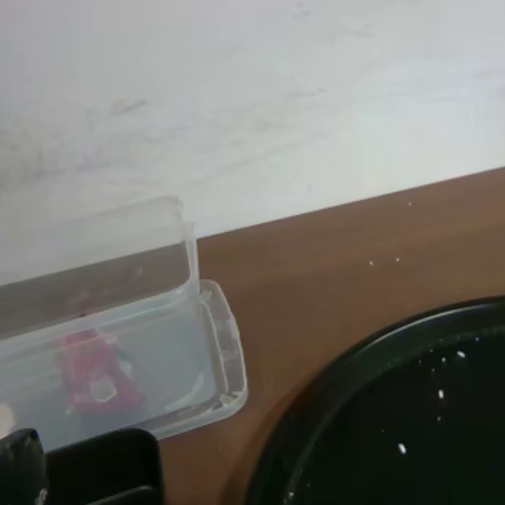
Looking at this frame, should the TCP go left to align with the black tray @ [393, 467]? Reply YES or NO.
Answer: NO
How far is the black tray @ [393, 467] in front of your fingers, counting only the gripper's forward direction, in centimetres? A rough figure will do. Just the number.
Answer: 14
